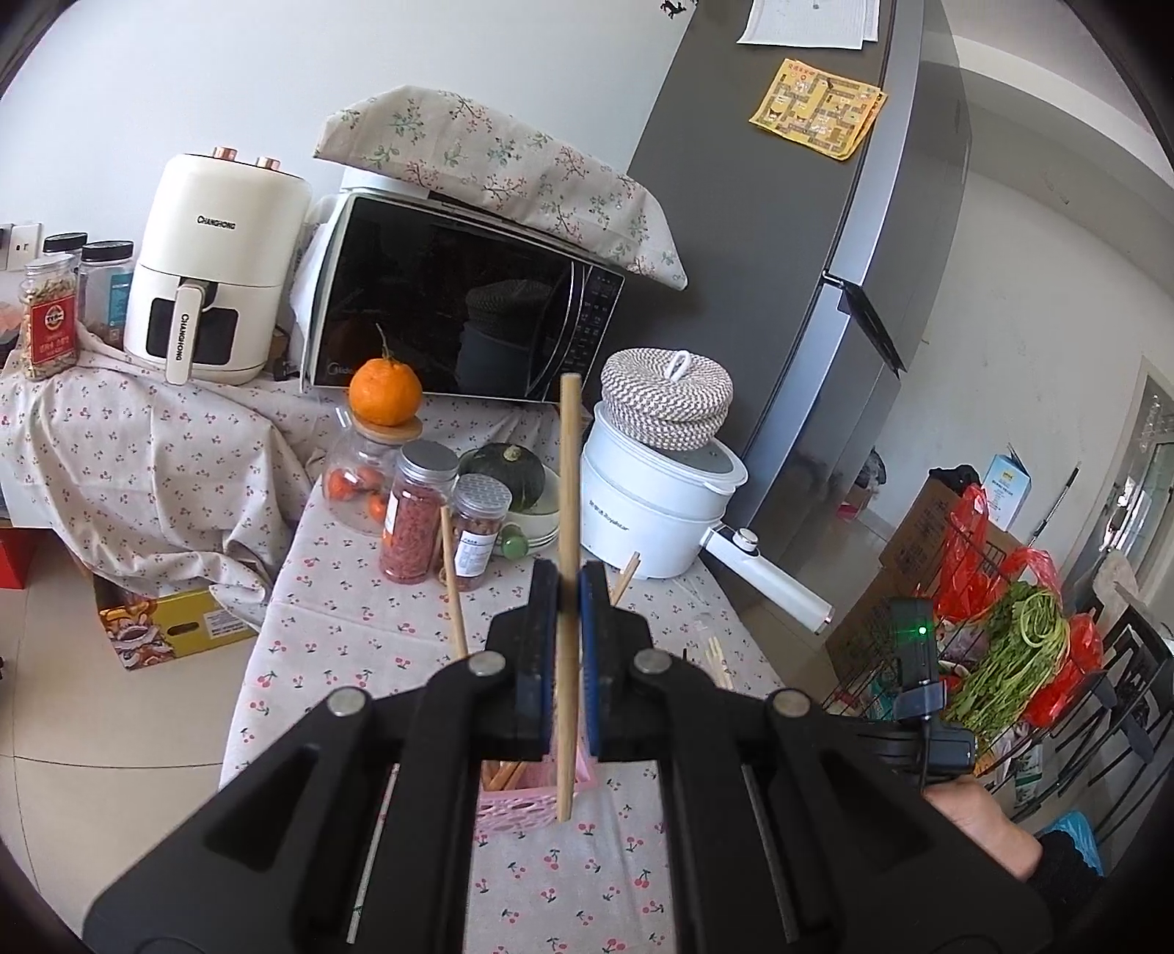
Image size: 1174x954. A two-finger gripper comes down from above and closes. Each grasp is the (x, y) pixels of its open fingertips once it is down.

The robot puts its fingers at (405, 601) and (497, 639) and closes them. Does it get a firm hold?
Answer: Yes

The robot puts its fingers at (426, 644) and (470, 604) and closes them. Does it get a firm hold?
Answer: Yes

